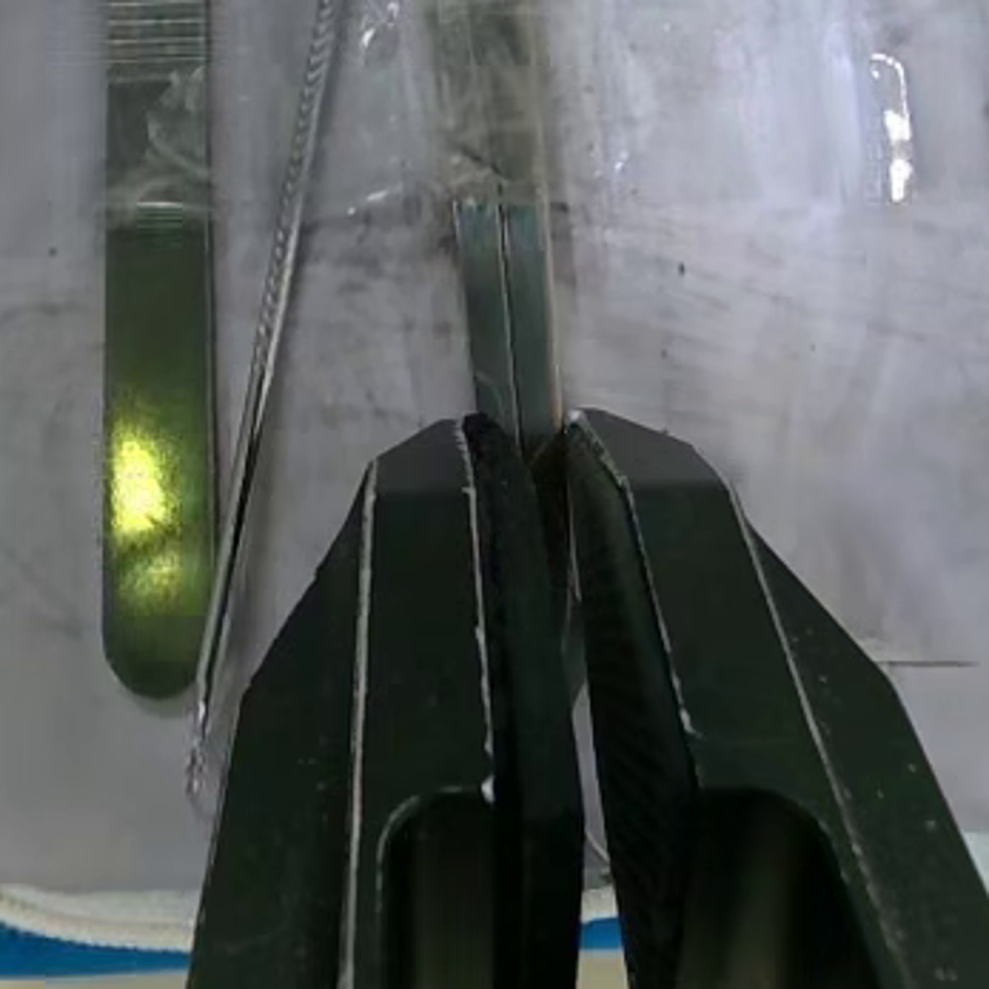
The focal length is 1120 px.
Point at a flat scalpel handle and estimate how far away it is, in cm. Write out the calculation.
Location: (149, 275)
Endpoints: (106, 202), (212, 202)
Size in pixels = 212 − 106 = 106 px
Physical size ≈ 1.1 cm
Distance from the camera = focal length × physical size ÷ size in pixels = 1120 × 1.1 ÷ 106 = 11.6 cm
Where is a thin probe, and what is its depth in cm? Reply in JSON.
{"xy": [300, 183], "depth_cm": 11.6}
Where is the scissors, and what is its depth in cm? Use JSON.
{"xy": [483, 132], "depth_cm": 11.5}
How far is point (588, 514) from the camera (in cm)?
8.3
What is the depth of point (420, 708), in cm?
6.2
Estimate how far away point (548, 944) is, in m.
0.064
